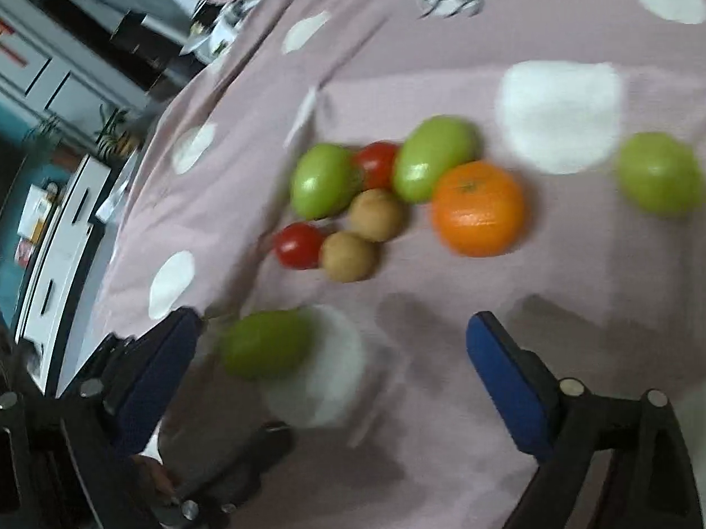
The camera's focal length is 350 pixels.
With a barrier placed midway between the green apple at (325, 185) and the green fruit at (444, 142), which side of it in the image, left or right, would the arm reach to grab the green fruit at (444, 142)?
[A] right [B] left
[A] right

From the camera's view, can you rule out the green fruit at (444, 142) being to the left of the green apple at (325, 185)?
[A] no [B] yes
[B] yes

